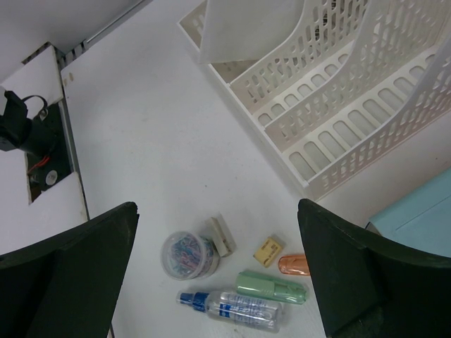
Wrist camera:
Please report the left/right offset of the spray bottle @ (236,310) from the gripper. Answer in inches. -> Looks like 0.6 inches to the right.
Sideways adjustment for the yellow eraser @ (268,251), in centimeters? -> Roughly 5.6 centimeters to the right for the yellow eraser @ (268,251).
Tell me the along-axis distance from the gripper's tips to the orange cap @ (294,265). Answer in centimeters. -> Roughly 4.4 centimeters ahead of the tips.
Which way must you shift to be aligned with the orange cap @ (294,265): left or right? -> Right for the orange cap @ (294,265).
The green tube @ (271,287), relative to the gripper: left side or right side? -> Right!
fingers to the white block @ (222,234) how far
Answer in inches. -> The white block @ (222,234) is 9.3 inches away.
